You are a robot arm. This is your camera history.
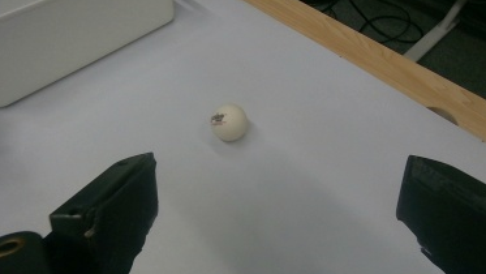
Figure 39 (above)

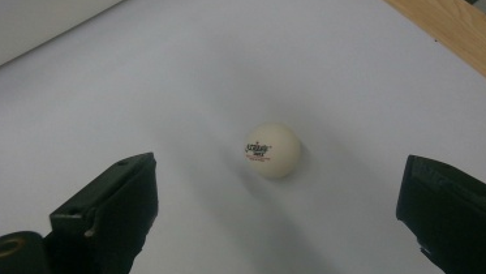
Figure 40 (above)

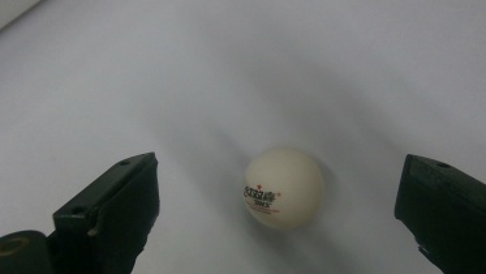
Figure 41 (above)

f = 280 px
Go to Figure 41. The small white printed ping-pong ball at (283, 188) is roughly 3.7 centimetres across.
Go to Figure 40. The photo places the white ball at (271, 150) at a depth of 18.4 centimetres.
